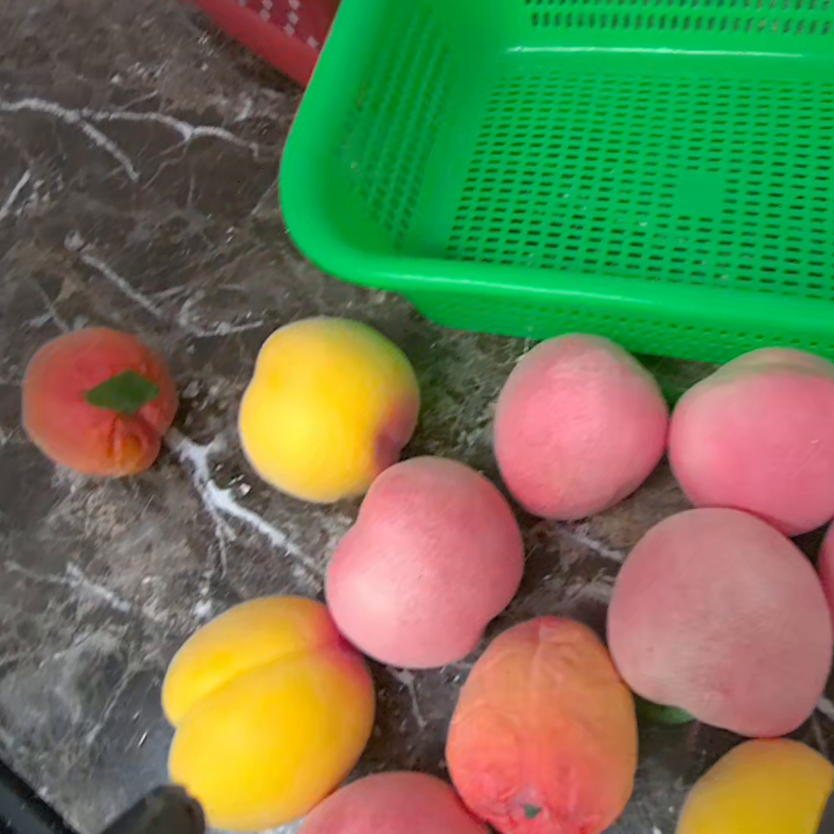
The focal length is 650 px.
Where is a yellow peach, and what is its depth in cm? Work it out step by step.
Pixel: (268, 692)
Edges: (201, 628), (324, 795)
Apparent size = √((324 − 201)² + (795 − 628)²) = 207 px
Actual size ≈ 7.7 cm
Distance from the camera = focal length × actual size ÷ apparent size = 650 × 7.7 ÷ 207 = 24.2 cm
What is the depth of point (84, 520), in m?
0.36
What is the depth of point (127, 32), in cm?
49.8
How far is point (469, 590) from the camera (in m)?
0.25
